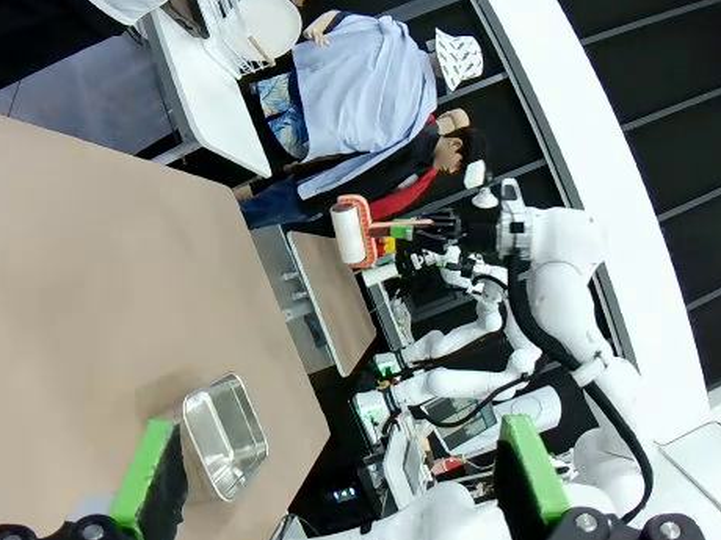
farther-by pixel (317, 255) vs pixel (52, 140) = 1.77 m.
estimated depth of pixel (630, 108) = 3.94 m.
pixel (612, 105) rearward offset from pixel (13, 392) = 3.56 m.
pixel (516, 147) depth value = 4.26 m.
